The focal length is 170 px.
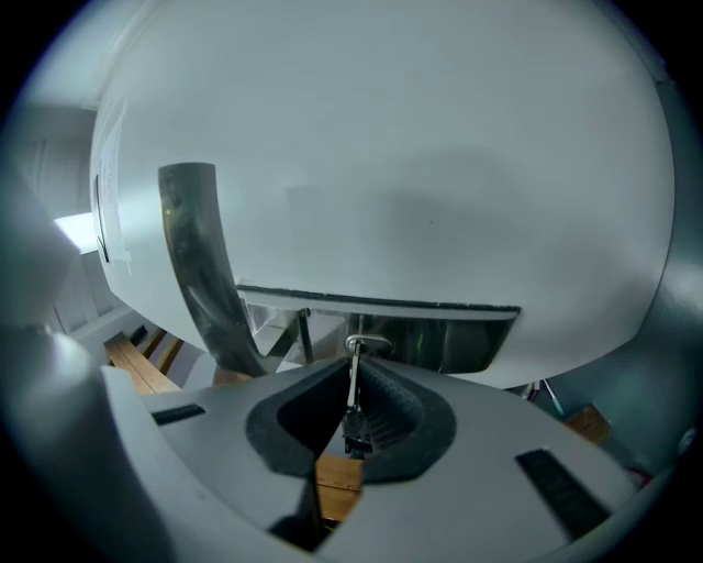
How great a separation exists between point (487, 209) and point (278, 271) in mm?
150

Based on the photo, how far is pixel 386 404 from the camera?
7.6 cm

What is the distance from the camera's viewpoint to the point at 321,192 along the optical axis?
0.09 metres

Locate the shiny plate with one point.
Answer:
(450, 341)

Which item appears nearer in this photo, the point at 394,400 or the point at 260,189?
the point at 394,400

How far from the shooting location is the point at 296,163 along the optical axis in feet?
0.29

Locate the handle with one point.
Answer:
(196, 264)

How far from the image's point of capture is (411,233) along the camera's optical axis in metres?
0.10

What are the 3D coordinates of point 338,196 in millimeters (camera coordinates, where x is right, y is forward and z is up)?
(-9, 94, 51)

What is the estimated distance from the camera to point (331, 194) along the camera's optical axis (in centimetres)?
9.4

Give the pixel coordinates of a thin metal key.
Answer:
[353, 385]

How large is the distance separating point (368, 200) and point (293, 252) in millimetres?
61

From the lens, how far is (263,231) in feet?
0.36

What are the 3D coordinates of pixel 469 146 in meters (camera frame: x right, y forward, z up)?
(0.069, 0.070, 0.079)

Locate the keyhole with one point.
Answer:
(366, 345)

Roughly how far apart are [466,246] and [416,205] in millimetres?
42

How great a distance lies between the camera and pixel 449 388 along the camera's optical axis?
63 millimetres

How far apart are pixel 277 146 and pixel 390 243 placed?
9.8 centimetres

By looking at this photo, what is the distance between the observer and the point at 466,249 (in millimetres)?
94
